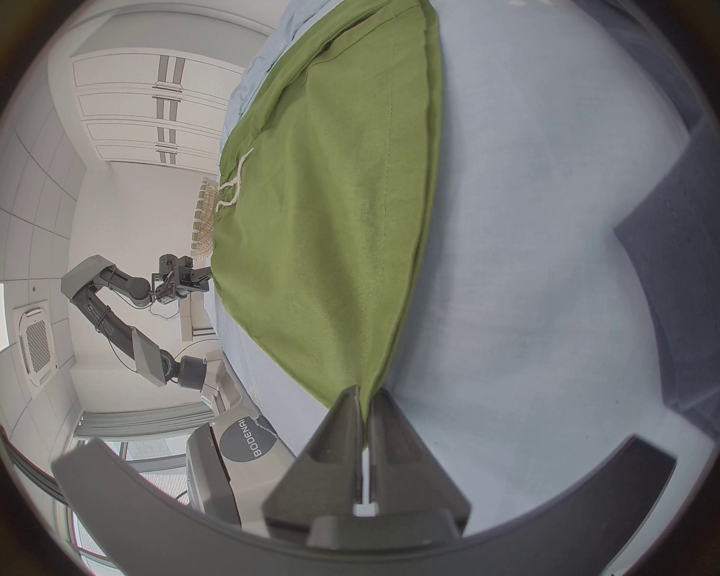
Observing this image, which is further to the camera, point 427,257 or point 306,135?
point 306,135

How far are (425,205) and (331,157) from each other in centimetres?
6.7

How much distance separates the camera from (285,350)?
13.9cm

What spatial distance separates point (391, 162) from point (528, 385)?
93 millimetres

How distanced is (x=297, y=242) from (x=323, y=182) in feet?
0.13

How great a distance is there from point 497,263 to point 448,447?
0.227 feet

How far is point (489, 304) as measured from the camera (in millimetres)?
53

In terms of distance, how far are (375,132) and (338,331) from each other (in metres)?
0.10

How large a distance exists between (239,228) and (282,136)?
0.416 feet

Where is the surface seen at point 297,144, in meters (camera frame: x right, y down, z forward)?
(-0.045, -0.104, 0.118)

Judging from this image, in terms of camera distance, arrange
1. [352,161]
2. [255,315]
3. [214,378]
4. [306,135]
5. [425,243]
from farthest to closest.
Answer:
[214,378] > [255,315] > [306,135] > [352,161] > [425,243]

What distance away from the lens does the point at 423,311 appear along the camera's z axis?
6.9 cm

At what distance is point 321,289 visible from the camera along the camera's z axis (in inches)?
3.95

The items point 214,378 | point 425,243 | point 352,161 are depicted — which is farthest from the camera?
point 214,378

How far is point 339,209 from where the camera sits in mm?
96

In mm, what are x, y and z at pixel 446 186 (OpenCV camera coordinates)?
(31, -37, 61)

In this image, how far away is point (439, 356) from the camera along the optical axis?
0.209 ft

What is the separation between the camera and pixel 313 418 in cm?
12.8

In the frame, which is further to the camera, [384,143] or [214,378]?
[214,378]

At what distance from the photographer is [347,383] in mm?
95

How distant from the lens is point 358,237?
0.09 meters

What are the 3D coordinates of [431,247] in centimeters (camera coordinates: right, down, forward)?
(2.6, -1.5, 6.7)
